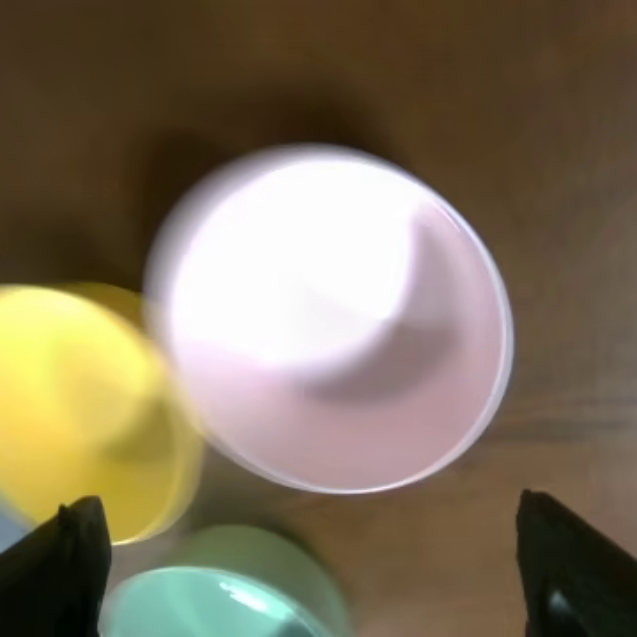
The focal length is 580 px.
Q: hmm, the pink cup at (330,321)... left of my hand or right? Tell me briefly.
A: Right, no doubt.
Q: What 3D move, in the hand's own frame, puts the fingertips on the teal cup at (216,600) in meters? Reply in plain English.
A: 0.047 m left, 0.206 m down and 0.152 m forward to reach the teal cup at (216,600).
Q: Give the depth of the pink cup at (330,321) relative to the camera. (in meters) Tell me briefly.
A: That's 0.250 m.
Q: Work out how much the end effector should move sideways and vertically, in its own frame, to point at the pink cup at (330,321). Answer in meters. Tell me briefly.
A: Move 0.012 m right and 0.034 m down.
